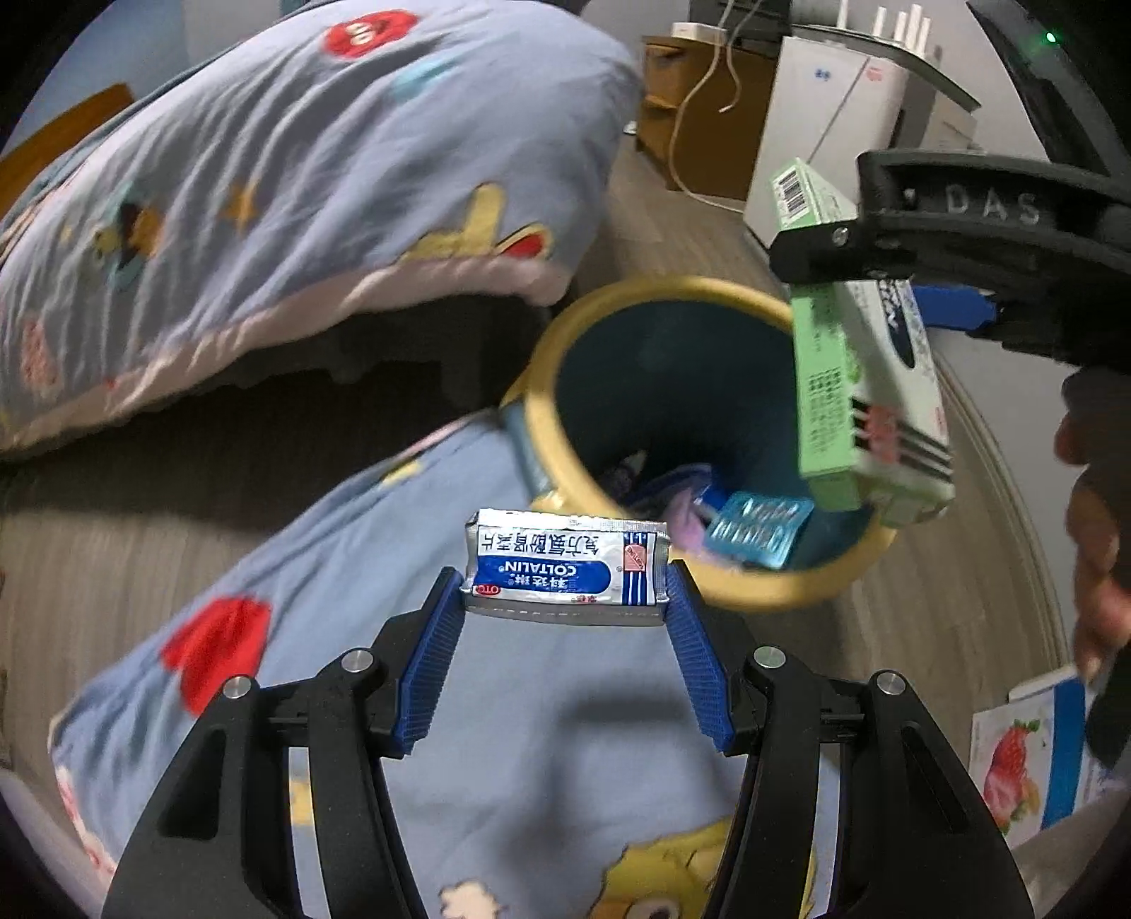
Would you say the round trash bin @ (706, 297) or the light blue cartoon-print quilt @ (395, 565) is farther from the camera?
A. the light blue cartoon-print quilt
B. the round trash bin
B
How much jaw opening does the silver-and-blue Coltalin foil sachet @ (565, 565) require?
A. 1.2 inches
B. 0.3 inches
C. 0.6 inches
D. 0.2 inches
A
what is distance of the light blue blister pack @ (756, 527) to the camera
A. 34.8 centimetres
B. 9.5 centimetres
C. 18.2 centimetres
A
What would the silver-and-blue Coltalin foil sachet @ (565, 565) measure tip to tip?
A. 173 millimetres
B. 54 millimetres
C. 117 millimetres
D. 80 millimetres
B
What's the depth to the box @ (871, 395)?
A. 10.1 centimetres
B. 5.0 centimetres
A
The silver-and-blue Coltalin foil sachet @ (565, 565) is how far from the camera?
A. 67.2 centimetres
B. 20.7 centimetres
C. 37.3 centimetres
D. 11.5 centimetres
D
